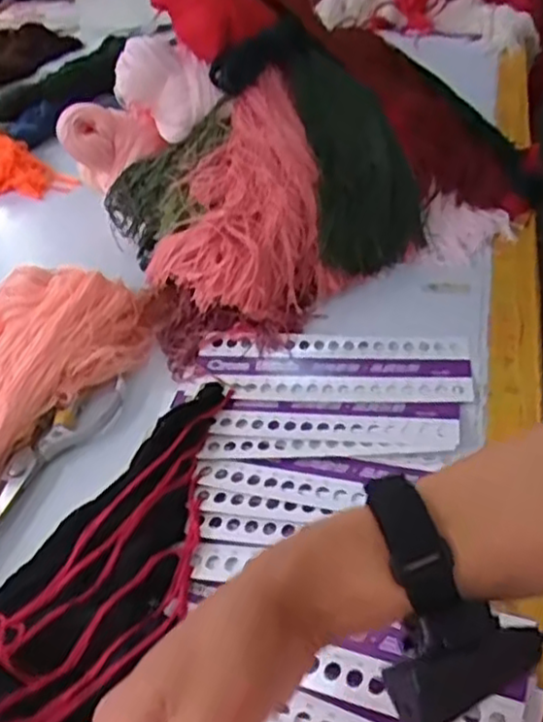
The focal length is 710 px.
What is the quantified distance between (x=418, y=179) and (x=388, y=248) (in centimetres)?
9.9

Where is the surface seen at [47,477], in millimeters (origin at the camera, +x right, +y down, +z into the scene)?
(-180, 94, 570)

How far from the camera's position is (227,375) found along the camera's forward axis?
2.081 ft

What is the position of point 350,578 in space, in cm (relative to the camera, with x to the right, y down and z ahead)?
(3.5, 9.7, 31.3)

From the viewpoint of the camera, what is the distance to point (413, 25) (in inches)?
63.91

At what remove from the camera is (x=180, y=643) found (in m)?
0.298

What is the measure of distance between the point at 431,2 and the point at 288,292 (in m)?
1.407

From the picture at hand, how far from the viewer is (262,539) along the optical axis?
0.494 metres

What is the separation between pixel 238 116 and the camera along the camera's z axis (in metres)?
0.711

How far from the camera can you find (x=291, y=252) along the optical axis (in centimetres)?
67.2

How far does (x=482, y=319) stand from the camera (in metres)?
0.655

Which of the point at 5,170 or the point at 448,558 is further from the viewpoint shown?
the point at 5,170

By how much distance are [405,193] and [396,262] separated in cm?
7.1

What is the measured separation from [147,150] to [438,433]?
444 millimetres

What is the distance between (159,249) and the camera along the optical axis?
71.0 centimetres

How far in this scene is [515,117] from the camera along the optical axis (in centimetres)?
111.1

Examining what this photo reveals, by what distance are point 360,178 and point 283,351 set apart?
19.9 cm

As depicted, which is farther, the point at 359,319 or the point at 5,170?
the point at 5,170

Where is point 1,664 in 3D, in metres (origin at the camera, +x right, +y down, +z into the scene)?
(-0.157, 0.177, 0.414)

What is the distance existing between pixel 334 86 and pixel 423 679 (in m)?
0.632

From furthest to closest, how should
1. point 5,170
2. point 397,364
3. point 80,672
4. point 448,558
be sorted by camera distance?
point 5,170 > point 397,364 > point 80,672 > point 448,558

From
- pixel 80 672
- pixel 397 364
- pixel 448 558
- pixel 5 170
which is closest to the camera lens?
pixel 448 558

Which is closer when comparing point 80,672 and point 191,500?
point 80,672
